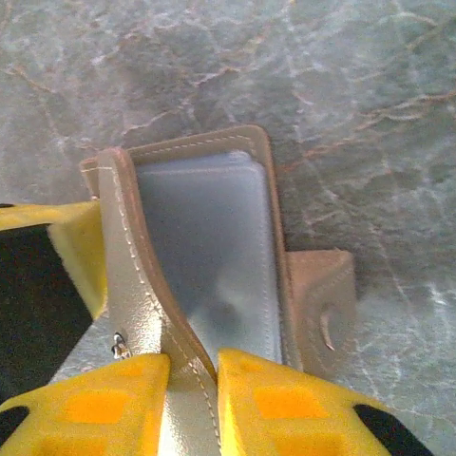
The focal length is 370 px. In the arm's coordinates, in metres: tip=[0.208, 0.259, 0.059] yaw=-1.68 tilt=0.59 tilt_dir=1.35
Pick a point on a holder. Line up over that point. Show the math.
Holder: at (277, 219)
Where the gripper would land: (188, 364)
Gap right in the picture ~ 0.006 m
Gap up in the picture ~ 0.029 m
Picture right, in the arm's axes = (cos(yaw), sin(yaw)) = (cos(-1.68), sin(-1.68)) = (-0.109, -0.994)
Picture up, in the arm's axes = (-sin(yaw), cos(yaw)) = (0.994, -0.109)
Move = gap right * picture right + gap up * picture up = 0.006 * (-0.109, -0.994) + 0.029 * (0.994, -0.109) = (0.028, -0.009) m
Target = tip + move = (0.208, 0.259) + (0.028, -0.009) = (0.236, 0.250) m
Length of the move = sqrt(0.028**2 + (-0.009)**2) = 0.029 m
Already lined up (within 0.02 m)? 0.029 >= 0.02, so no
